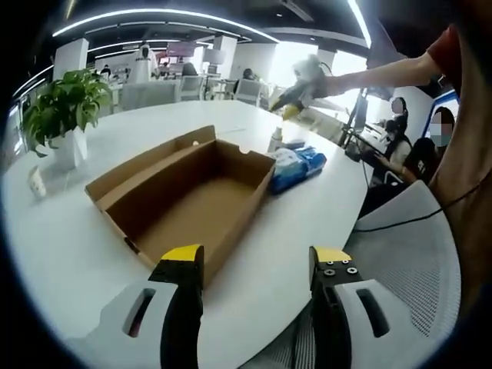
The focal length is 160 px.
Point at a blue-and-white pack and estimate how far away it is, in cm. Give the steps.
Position in the image: (296, 165)
Endpoints: (285, 148), (301, 181)
Span in pixels = sqrt((301 - 285)^2 + (181 - 148)^2) = 37 px
True span: about 10.4 cm
Depth = focal length * true span / span in pixels = 160 * 10.4 / 37 = 45.0 cm
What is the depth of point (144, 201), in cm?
22.4
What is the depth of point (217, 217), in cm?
29.6
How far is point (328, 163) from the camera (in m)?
0.616
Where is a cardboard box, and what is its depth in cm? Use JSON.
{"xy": [190, 191], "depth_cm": 33.2}
